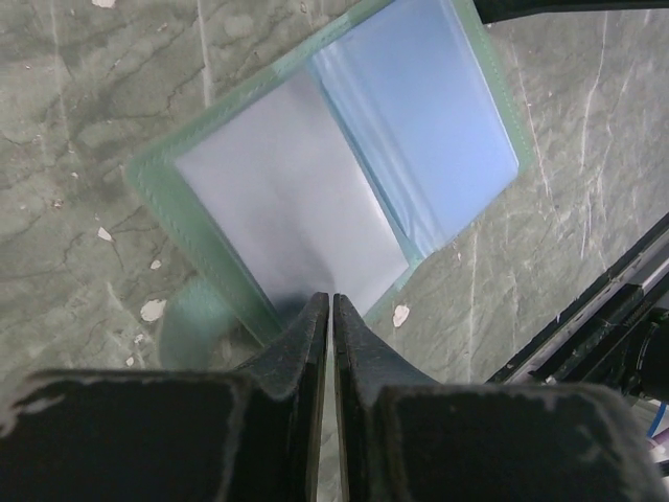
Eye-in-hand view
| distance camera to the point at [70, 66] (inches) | 4.5 |
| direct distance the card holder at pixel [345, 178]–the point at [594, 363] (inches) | 9.2 |
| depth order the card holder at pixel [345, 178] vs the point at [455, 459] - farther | card holder at pixel [345, 178] |
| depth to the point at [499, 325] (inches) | 9.0 |
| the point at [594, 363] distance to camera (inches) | 10.8 |
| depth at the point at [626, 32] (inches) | 9.6 |
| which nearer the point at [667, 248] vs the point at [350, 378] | point at [350, 378] |
